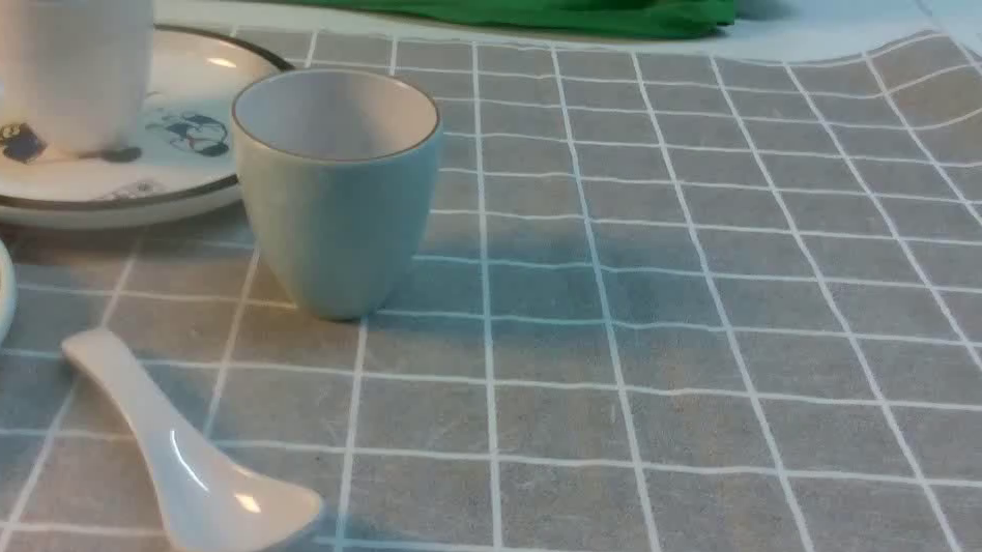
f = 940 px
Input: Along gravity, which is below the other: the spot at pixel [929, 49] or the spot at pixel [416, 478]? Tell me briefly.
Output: It's the spot at pixel [416, 478].
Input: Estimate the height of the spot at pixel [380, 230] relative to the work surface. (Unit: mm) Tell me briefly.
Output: It's 47mm up.
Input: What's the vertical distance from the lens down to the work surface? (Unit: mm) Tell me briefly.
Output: The camera is at 229mm.
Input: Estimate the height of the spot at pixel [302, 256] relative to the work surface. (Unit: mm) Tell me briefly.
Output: It's 34mm up.
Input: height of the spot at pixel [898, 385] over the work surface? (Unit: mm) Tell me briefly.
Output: It's 0mm up.
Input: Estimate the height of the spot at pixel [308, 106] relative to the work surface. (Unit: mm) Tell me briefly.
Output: Its height is 66mm.
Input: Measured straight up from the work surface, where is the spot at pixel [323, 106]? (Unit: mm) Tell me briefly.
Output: Its height is 66mm.
